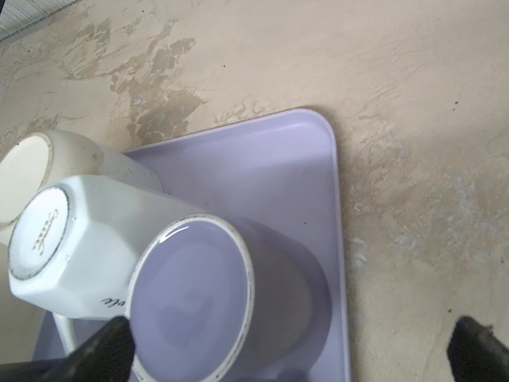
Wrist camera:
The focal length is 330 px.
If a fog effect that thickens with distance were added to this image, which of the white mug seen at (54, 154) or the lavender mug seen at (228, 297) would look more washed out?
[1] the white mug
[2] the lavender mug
[1]
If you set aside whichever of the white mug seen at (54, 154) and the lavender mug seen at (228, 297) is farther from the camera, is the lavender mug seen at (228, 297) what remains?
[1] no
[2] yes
[2]
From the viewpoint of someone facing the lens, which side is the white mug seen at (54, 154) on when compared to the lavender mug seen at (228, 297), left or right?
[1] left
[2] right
[2]
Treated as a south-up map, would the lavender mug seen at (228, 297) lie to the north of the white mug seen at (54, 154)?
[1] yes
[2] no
[1]
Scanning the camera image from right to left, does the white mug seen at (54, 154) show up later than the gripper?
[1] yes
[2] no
[1]
